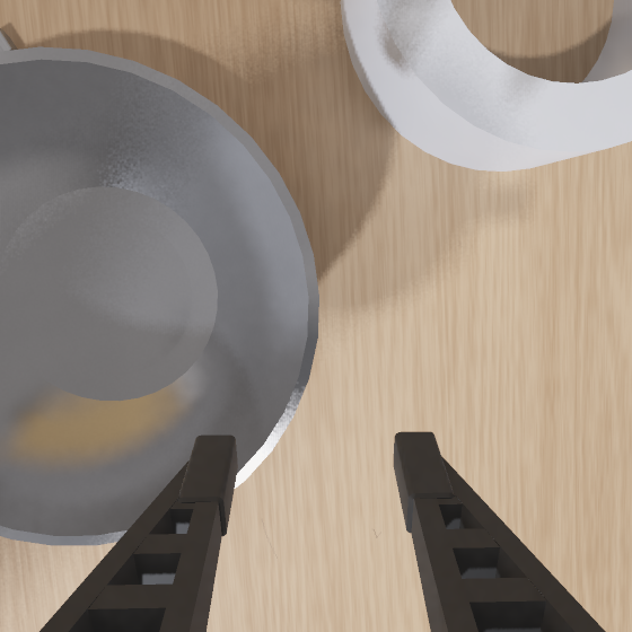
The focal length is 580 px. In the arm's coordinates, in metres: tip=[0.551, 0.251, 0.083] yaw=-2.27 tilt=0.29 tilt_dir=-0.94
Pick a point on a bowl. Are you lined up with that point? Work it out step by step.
Bowl: at (135, 292)
Going straight down, the gripper lands at: (299, 374)
Error right in the image ≈ -0.053 m
Error up in the image ≈ 0.021 m
Image right, in the arm's axes = (cos(yaw), sin(yaw)) = (cos(-2.27), sin(-2.27)) = (-0.644, -0.765)
Image up, in the arm's axes = (-sin(yaw), cos(yaw)) = (0.765, -0.644)
Move = error right × image right + error up × image up = -0.053 × (-0.644, -0.765) + 0.021 × (0.765, -0.644) = (0.050, 0.027) m
Target = tip + move = (0.551, 0.251) + (0.050, 0.027) = (0.601, 0.278) m
Length of the move = √(0.050² + 0.027²) = 0.057 m
Lined up (within 0.02 m)? 0.057 ≥ 0.02, so no
